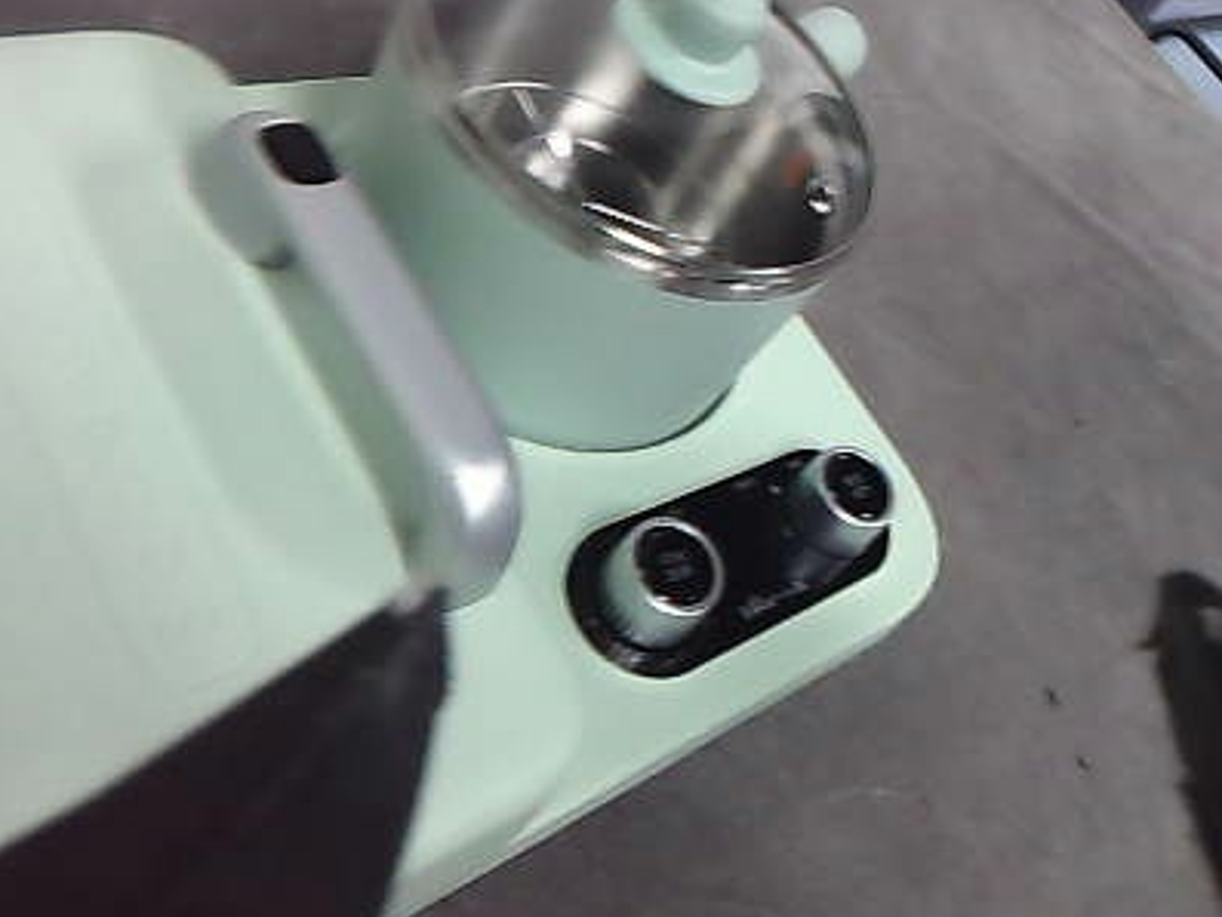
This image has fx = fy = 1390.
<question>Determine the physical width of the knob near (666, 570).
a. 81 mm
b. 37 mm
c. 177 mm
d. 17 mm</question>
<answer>b.</answer>
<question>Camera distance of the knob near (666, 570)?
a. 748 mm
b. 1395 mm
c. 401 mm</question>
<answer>c.</answer>
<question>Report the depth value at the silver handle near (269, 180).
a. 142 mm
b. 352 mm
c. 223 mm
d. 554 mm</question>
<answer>b.</answer>
